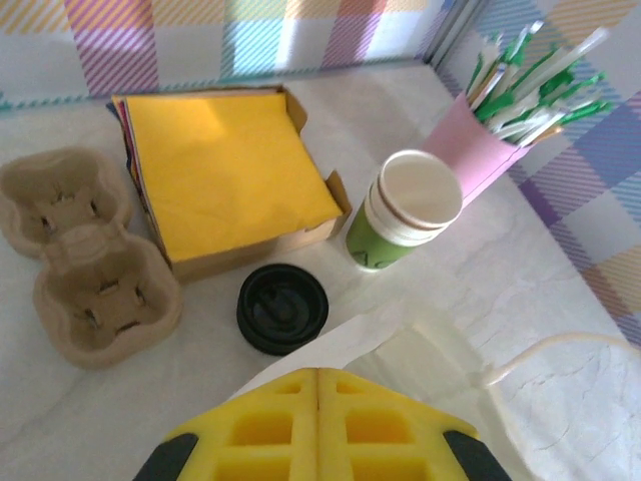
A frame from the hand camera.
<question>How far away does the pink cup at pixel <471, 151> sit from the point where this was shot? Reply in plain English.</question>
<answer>Relative to the camera, the pink cup at pixel <471, 151> sits at a depth of 0.452 meters.</answer>
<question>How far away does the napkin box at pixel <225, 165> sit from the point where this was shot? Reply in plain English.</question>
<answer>Relative to the camera, the napkin box at pixel <225, 165> sits at a depth of 0.454 meters.</answer>
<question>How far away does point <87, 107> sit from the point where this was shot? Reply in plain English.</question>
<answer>Relative to the camera, point <87, 107> sits at a depth of 0.490 meters.</answer>
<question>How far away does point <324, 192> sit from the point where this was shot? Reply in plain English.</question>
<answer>Relative to the camera, point <324, 192> sits at a depth of 0.472 meters.</answer>
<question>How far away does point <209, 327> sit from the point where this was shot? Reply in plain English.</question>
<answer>Relative to the camera, point <209, 327> sits at a depth of 0.404 meters.</answer>
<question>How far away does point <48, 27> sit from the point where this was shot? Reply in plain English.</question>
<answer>Relative to the camera, point <48, 27> sits at a depth of 0.415 meters.</answer>
